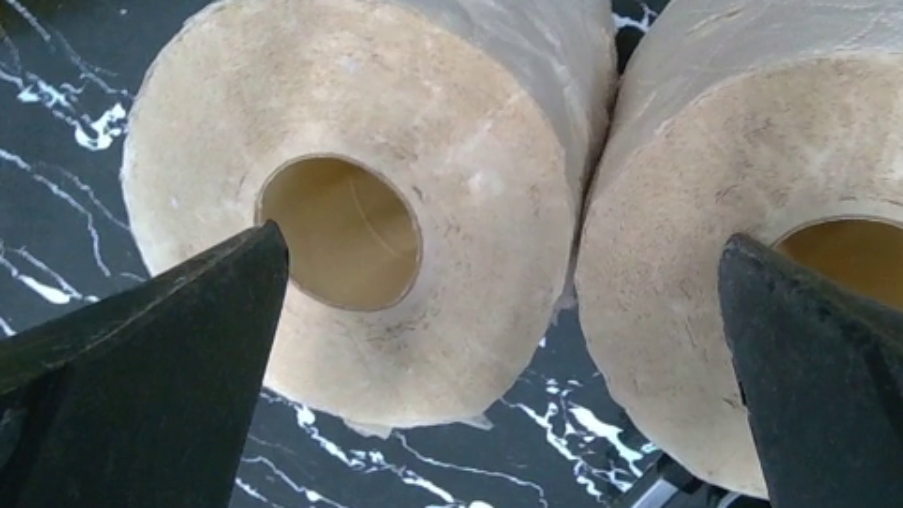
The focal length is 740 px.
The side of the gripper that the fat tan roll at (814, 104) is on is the right.
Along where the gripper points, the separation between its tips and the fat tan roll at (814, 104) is 0.3 in.
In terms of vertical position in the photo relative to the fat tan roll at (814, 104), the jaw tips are further down.
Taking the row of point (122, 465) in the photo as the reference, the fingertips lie above it.
